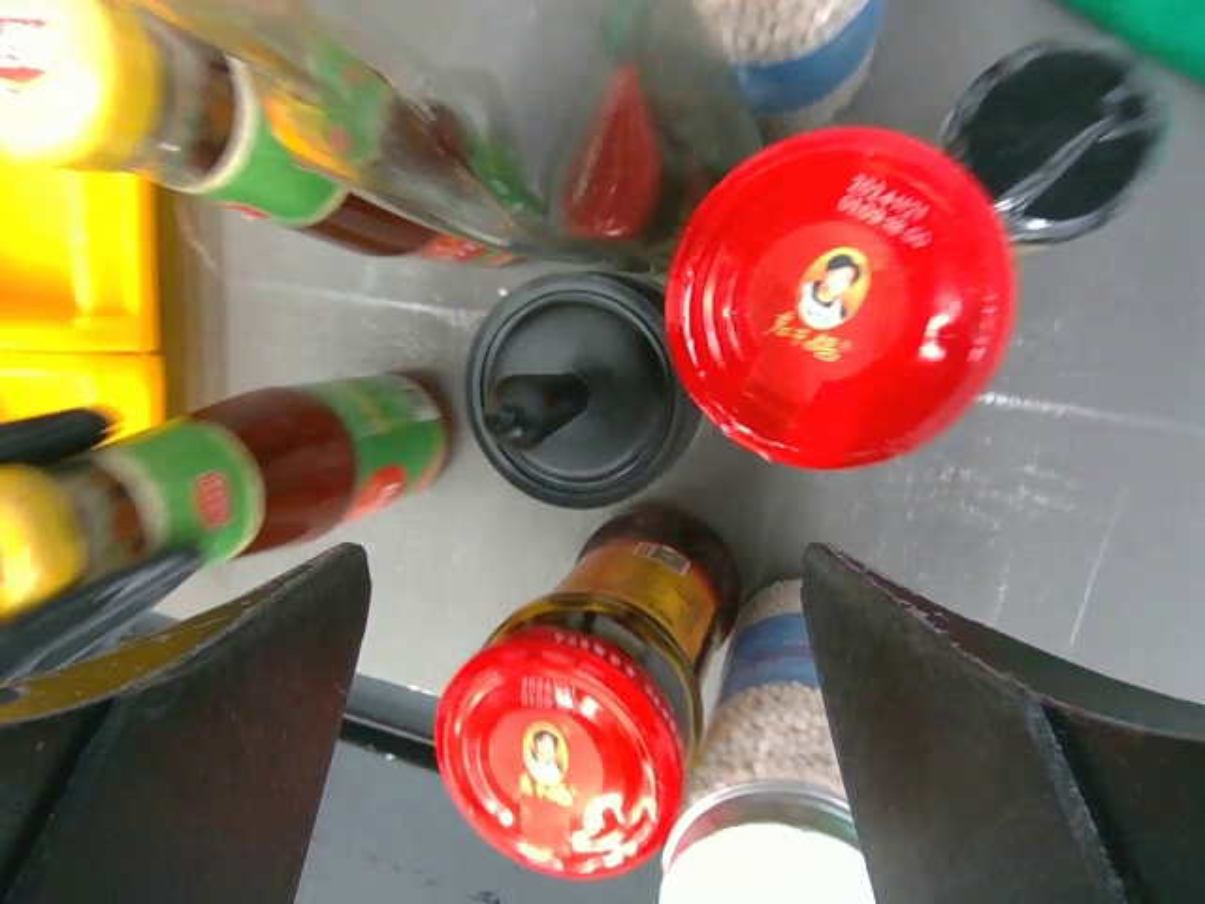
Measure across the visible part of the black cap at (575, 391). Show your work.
Physical size ≈ 6.0 cm
Edge pixels: (541, 279), (611, 504)
Size in pixels = √((611 − 541)² + (504 − 279)²) = 236 px
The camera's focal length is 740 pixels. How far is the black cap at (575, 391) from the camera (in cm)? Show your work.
Depth = focal length × physical size / size in pixels = 740 × 6.0 / 236 = 18.8 cm
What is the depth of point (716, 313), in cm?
14.9
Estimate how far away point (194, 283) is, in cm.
34.7
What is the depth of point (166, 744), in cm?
8.1
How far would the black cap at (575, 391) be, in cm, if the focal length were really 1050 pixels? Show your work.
Depth = focal length × physical size / size in pixels = 1050 × 6.0 / 236 = 26.7 cm
